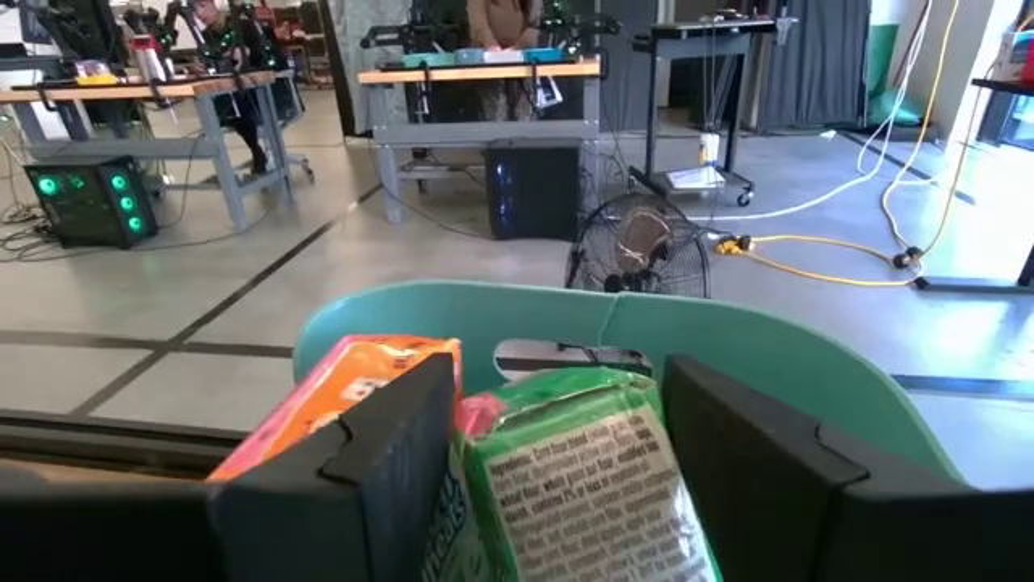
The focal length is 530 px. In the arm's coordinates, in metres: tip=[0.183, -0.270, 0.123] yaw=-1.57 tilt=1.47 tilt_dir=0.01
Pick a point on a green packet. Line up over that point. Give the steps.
Green packet: at (590, 469)
Going straight down, the gripper lands at: (565, 378)
Offset right in the image ≈ 0.003 m
Offset up in the image ≈ -0.017 m
Image right, in the arm's axes = (cos(yaw), sin(yaw)) = (cos(-1.57), sin(-1.57)) = (0.001, -1.000)
Image up, in the arm's axes = (-sin(yaw), cos(yaw)) = (1.000, 0.001)
Move = offset right * image right + offset up * image up = 0.003 * (0.001, -1.000) + (-0.017) * (1.000, 0.001) = (-0.017, -0.003) m
Target = tip + move = (0.183, -0.270) + (-0.017, -0.003) = (0.166, -0.273) m
Distance to move = sqrt((-0.017)^2 + (-0.003)^2) = 0.017 m
Lined up before moving (within 0.02 m)? 0.017 < 0.02, so yes
